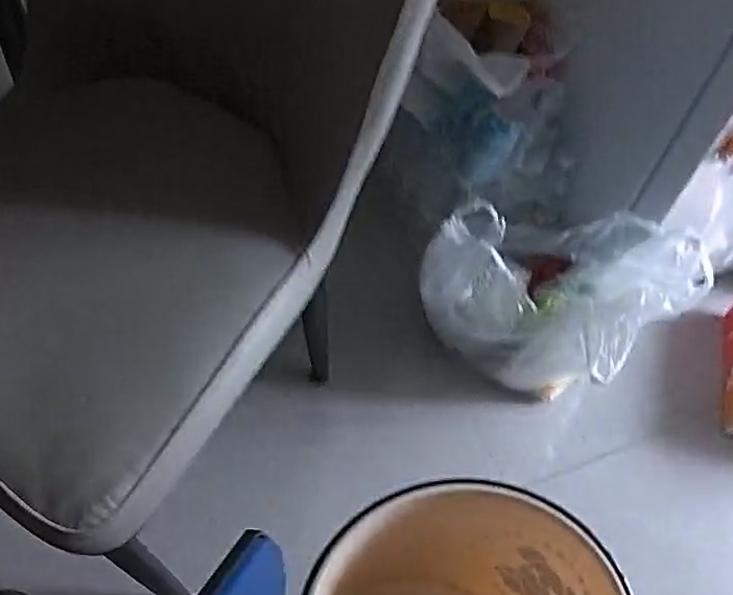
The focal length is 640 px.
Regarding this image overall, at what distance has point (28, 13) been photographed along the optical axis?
0.577 metres

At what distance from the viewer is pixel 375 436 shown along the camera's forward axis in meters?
0.898

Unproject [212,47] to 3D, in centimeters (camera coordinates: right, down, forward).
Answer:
(-15.9, -24.2, 58.4)

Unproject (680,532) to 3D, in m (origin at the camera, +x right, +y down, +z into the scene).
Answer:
(0.470, 0.360, 0.848)

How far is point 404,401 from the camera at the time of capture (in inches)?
36.79

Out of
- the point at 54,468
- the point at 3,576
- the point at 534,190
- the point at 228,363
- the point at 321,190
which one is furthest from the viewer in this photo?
the point at 534,190

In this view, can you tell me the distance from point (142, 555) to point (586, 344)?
569mm

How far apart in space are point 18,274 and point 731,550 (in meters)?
1.018

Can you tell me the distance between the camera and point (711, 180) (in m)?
0.799

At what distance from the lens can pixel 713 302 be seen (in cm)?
111.1

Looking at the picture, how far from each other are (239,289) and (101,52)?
1.125ft

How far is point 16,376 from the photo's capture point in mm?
428

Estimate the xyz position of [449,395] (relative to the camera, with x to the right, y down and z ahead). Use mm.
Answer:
(123, 145, 947)

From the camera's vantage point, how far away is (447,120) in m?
0.898

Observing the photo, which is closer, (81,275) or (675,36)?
(81,275)

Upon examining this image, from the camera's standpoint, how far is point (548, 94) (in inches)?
35.18

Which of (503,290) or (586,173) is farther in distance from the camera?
(586,173)

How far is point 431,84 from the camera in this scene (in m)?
0.890

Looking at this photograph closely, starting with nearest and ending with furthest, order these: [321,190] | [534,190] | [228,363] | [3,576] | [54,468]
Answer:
[54,468]
[228,363]
[321,190]
[3,576]
[534,190]

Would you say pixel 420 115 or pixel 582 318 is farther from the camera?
pixel 420 115

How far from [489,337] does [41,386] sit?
61.4cm

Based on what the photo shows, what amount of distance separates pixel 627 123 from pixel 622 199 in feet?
0.391

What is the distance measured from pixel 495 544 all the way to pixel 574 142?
2.298ft
